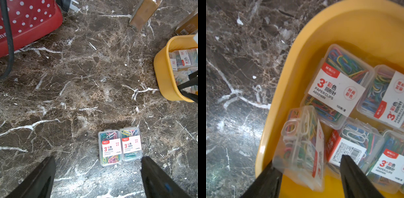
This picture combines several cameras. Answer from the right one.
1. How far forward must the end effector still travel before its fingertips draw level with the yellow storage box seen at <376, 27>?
around 2.6 centimetres
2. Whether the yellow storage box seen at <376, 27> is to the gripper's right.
yep
